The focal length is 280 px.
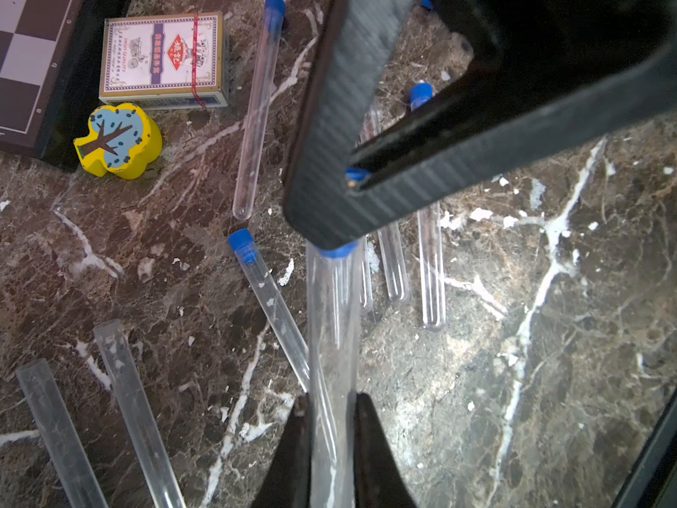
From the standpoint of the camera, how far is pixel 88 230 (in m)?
0.203

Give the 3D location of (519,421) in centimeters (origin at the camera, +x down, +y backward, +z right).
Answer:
(10.2, -19.3, 11.7)

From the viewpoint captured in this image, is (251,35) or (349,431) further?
(251,35)

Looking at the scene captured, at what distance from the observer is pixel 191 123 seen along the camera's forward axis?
0.212 meters

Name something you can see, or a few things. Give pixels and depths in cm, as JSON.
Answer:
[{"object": "capped tube", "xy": [274, 307], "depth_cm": 18.9}, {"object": "card box", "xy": [162, 57], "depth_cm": 19.8}, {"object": "yellow tree block", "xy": [119, 140], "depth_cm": 19.5}]

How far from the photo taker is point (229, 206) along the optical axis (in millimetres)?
206

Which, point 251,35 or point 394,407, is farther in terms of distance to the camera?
point 251,35

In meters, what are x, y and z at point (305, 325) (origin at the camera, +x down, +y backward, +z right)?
(0.046, -0.199, -0.023)

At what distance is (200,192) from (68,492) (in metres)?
0.205

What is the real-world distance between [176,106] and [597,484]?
375mm

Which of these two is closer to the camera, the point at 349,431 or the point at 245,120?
the point at 349,431

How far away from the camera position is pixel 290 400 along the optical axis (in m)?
0.193

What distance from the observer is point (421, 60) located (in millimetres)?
218

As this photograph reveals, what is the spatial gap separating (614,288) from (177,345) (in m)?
0.301

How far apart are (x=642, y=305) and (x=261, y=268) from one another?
0.848 ft

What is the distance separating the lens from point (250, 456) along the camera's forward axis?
189 millimetres

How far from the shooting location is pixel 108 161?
0.193 metres

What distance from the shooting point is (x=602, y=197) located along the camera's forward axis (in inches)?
8.22
